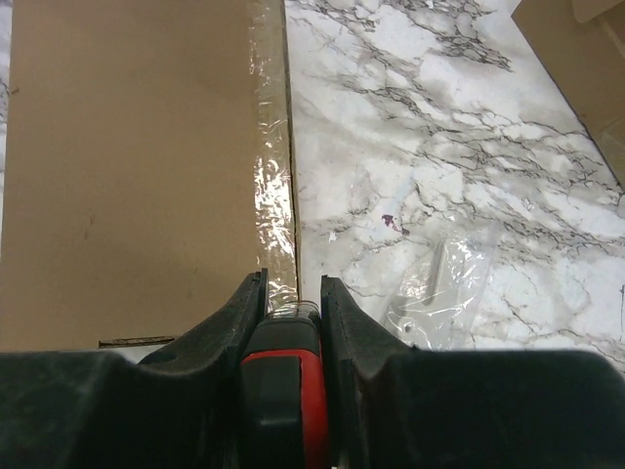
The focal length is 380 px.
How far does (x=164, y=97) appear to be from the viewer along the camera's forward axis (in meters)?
0.256

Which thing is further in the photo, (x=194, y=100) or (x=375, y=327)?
(x=194, y=100)

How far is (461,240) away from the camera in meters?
0.303

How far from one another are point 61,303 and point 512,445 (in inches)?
10.48

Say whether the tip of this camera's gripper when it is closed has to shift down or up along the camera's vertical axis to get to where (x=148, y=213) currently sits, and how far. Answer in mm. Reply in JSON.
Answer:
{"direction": "up", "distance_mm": 35}

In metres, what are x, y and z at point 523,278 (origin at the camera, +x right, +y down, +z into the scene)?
(0.164, 0.033, 0.300)

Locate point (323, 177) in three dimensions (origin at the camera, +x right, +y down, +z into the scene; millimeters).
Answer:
(7, -48, 308)

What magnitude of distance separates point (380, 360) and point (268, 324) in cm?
3.7

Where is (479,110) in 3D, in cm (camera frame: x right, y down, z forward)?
(13.7, -10.6, 31.9)

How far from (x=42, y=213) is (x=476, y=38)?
1.184 ft

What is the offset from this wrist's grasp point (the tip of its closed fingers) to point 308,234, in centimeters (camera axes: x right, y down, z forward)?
(0.0, -2.2, 15.2)

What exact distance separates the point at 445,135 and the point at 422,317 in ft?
0.490

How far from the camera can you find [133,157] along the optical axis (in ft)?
0.813

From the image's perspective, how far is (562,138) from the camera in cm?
31.7

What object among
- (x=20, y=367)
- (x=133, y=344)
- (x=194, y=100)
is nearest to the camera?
(x=20, y=367)

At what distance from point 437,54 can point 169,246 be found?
0.269 metres

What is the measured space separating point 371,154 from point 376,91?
0.056 meters

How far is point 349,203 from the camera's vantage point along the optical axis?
30.5cm

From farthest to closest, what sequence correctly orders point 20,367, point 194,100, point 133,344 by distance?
point 194,100, point 133,344, point 20,367

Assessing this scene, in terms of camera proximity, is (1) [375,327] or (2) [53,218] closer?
(1) [375,327]

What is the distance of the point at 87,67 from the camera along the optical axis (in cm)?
26.1

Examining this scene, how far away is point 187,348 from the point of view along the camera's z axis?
3.19 inches

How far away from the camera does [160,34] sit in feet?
0.864

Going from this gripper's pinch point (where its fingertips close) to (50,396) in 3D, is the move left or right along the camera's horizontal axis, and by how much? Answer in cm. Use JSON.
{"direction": "left", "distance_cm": 1.7}

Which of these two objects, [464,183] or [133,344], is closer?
[133,344]

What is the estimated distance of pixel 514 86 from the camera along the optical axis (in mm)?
323

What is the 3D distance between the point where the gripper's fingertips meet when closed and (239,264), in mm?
111
